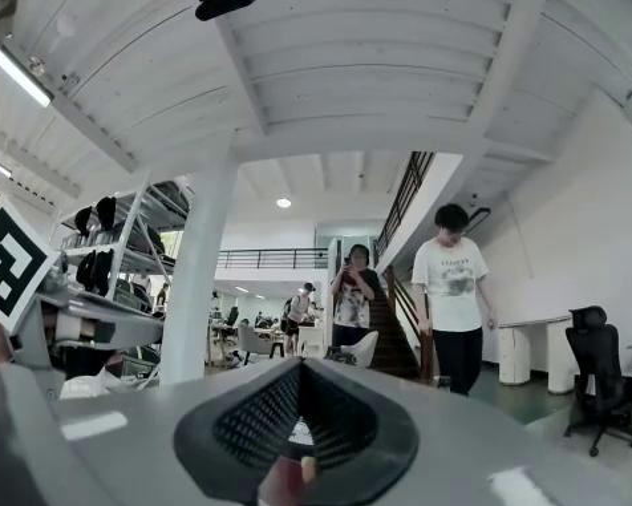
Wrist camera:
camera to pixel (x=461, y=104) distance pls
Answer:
approximately 53.1 inches
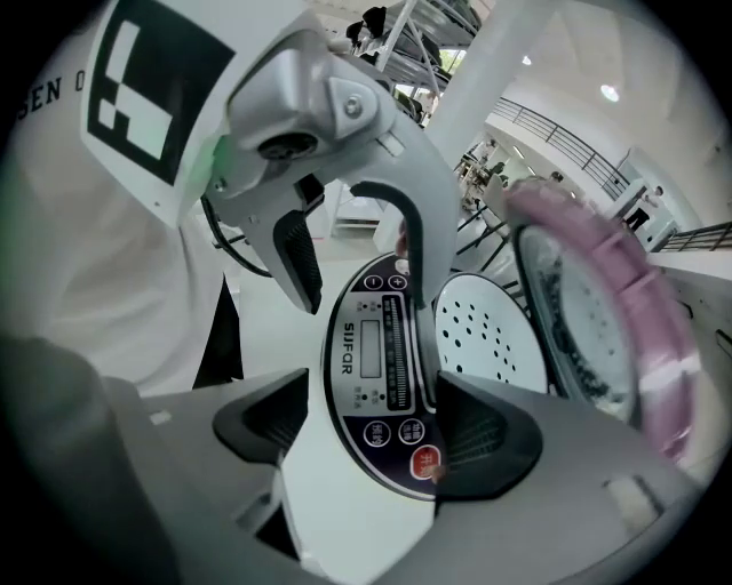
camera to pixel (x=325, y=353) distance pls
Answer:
approximately 4.4 inches
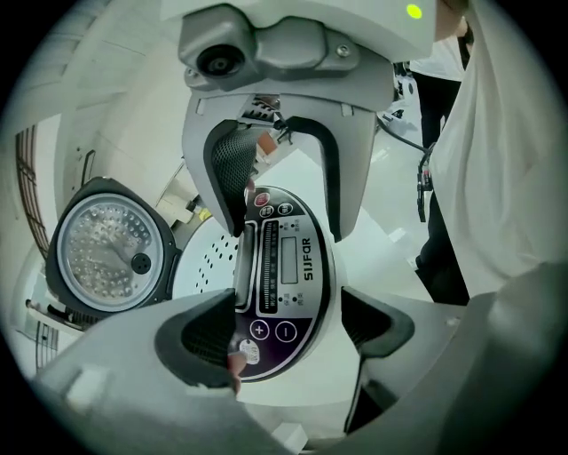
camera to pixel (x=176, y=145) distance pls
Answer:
approximately 69.0 inches
